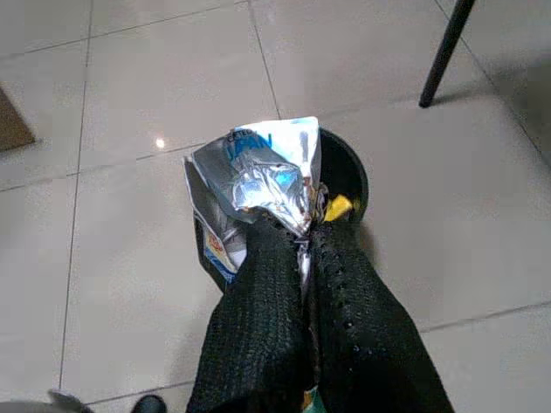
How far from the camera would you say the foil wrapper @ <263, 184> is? Somewhere near 108 mm.
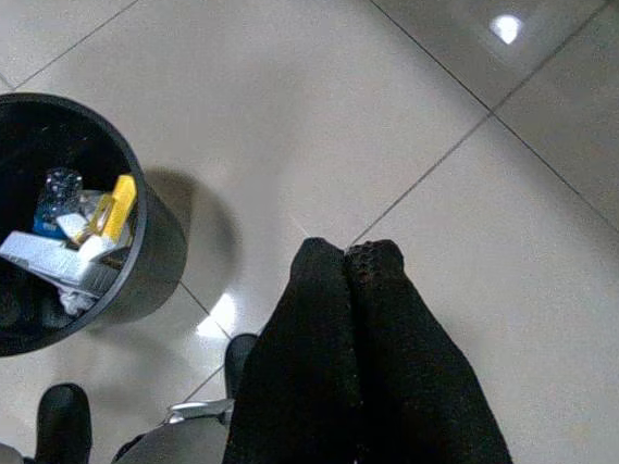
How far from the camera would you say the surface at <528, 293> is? Somewhere near 612 mm.
